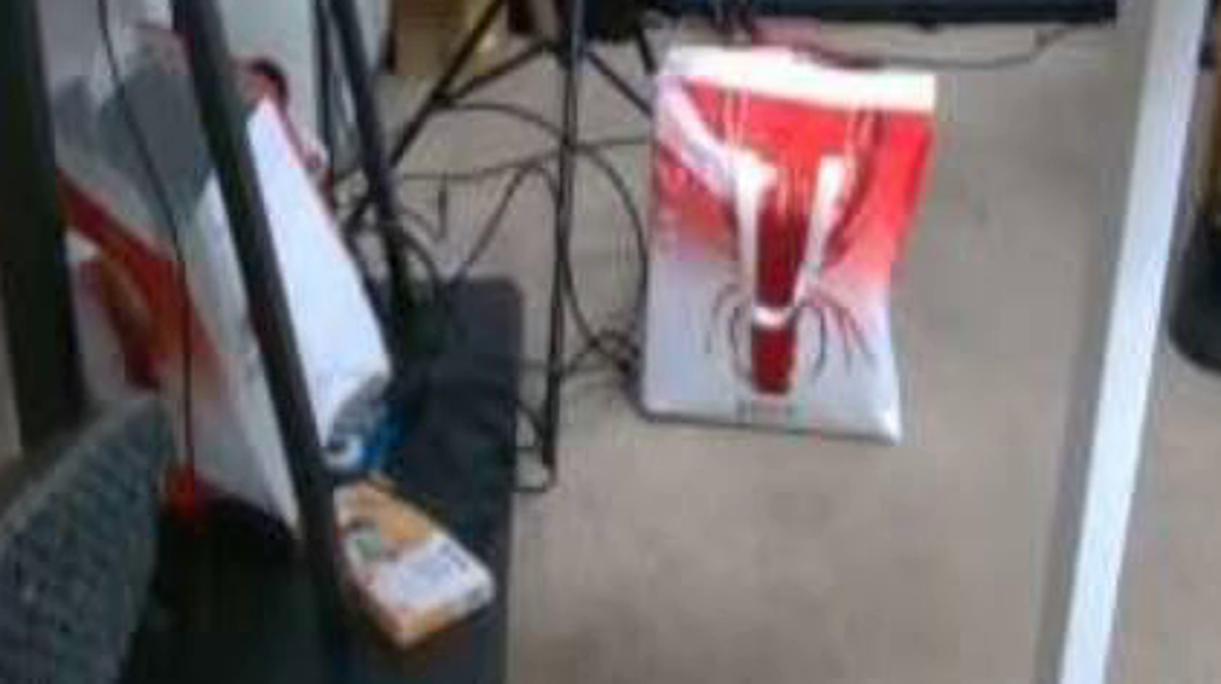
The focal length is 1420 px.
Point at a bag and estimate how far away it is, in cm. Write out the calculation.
Location: (790, 163)
Endpoints: (653, 225), (898, 250)
Size in the image = √((898 - 653)² + (250 - 225)²) = 246 px
Actual size ≈ 26.1 cm
Depth = focal length × actual size / size in the image = 1420 × 26.1 / 246 = 150.7 cm
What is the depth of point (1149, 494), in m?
1.48
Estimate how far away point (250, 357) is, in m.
1.10
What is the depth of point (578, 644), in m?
1.26
